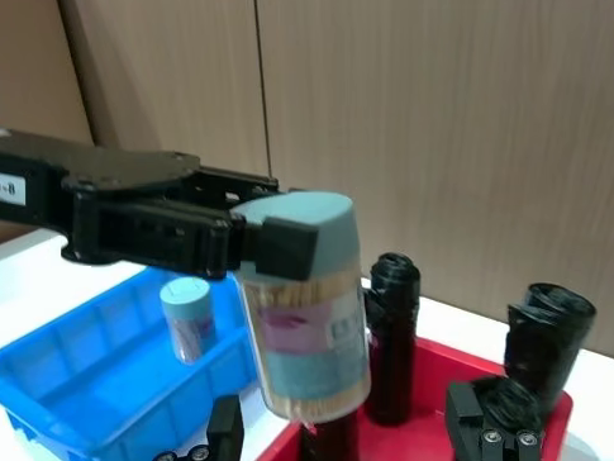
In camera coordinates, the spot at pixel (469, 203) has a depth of 21.3 in.
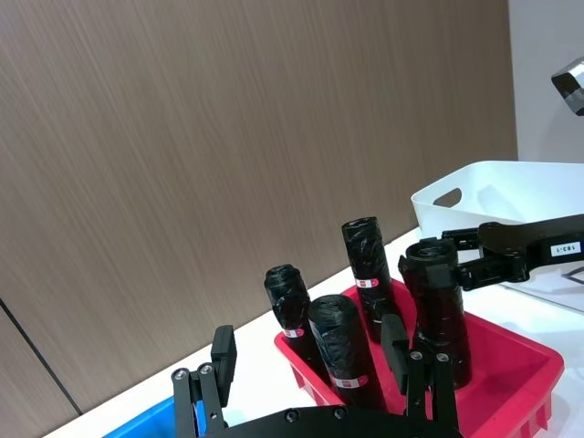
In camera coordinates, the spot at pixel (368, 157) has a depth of 25.9 in.
